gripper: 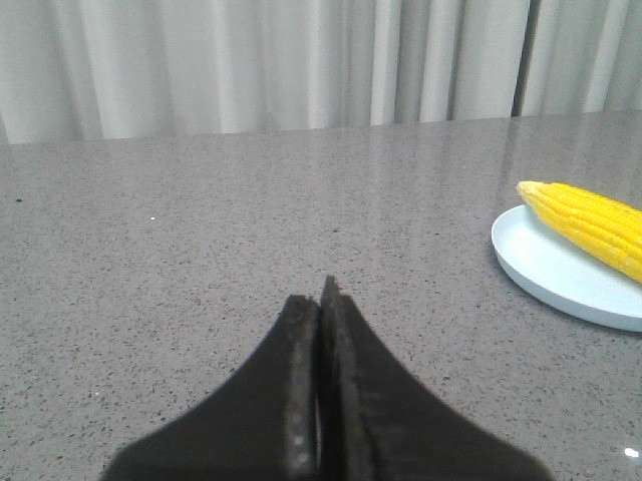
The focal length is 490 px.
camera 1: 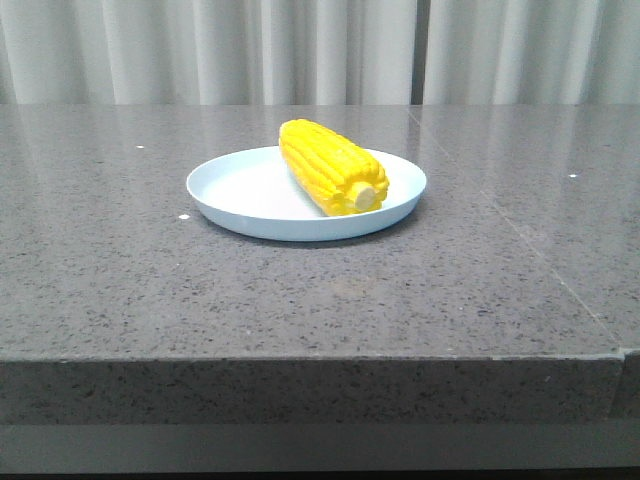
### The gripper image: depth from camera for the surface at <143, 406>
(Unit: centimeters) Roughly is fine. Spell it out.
Twenty-nine centimetres.

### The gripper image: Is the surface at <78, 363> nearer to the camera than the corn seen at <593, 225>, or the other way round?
The surface at <78, 363>.

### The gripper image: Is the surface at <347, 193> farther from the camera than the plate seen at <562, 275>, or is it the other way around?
The surface at <347, 193>.

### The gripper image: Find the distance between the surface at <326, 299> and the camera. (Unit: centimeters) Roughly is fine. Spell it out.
Twelve centimetres.

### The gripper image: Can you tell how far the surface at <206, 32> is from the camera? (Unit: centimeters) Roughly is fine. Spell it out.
Seventy centimetres.

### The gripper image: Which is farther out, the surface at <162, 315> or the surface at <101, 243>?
The surface at <101, 243>.

